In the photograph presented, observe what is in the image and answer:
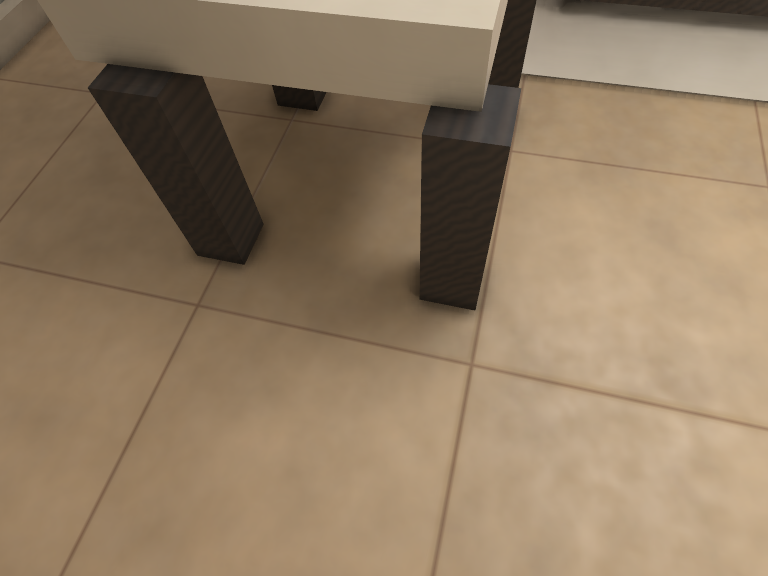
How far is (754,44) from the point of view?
3.925 feet

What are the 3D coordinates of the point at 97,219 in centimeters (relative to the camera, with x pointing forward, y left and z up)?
(103.4, 59.0, 14.1)

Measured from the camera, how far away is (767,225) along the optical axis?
938 millimetres

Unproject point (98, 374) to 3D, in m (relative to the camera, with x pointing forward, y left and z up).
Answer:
(0.855, 0.486, -0.147)

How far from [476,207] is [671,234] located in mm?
507

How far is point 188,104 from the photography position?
69.6 cm

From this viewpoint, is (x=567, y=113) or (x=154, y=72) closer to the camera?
(x=154, y=72)

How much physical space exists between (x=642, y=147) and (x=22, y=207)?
131.4 centimetres

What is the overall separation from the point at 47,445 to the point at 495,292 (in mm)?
777

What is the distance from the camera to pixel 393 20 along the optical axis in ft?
1.698

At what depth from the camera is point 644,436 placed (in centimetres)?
75.4

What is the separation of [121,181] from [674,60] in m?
1.291

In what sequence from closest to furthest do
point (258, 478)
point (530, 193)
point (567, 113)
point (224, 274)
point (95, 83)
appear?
1. point (95, 83)
2. point (258, 478)
3. point (224, 274)
4. point (530, 193)
5. point (567, 113)

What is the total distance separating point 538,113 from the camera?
112.6cm

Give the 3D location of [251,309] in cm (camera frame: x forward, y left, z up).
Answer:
(90.4, 23.8, -3.9)

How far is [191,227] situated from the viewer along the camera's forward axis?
88.6 centimetres

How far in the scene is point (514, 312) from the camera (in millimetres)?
873

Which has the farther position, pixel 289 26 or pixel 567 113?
pixel 567 113

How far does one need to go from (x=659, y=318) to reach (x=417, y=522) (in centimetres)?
52.4

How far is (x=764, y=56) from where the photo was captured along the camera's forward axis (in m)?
1.172

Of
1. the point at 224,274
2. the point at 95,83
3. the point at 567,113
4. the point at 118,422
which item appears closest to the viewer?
the point at 95,83

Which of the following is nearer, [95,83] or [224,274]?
[95,83]

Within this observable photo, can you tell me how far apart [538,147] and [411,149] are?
271 mm
